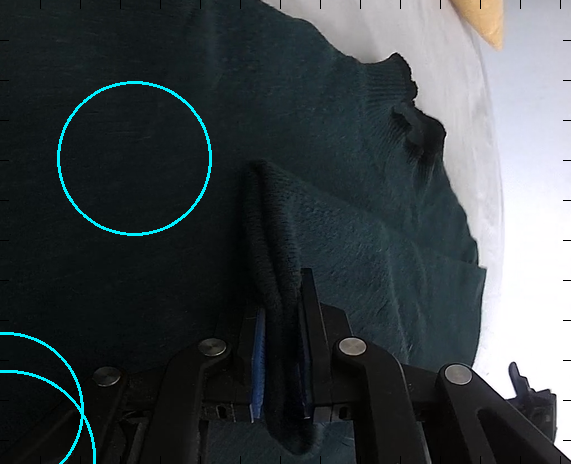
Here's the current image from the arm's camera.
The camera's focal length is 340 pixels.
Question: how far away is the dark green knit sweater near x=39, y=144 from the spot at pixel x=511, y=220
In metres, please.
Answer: 1.874 metres

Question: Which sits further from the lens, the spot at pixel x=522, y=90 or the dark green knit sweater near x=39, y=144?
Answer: the spot at pixel x=522, y=90

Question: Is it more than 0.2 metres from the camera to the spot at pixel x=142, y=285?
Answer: no

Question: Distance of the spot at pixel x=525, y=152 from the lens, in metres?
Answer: 1.457 metres

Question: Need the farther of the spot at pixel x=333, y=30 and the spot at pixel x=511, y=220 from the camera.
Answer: the spot at pixel x=511, y=220

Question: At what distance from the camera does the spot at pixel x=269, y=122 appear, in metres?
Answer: 0.165 metres

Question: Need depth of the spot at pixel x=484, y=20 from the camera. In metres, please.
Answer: 0.633 metres

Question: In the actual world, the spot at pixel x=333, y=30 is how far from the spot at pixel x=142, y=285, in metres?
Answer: 0.258 metres

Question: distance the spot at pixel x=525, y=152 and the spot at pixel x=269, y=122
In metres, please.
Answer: 1.847 metres

